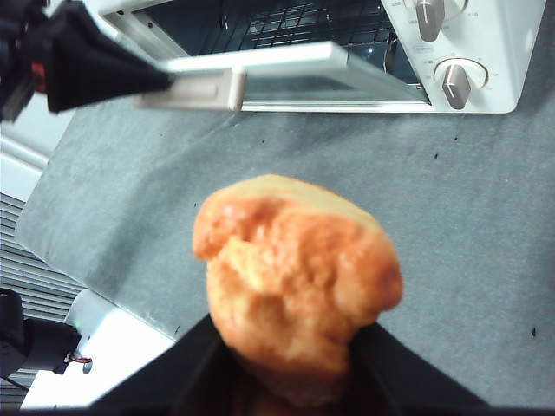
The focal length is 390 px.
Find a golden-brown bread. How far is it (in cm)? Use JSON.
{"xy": [296, 286], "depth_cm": 7.8}
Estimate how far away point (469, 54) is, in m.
0.265
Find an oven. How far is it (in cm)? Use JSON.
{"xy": [493, 52], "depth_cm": 25.7}
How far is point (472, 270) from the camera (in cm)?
30.7
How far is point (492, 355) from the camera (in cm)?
27.9
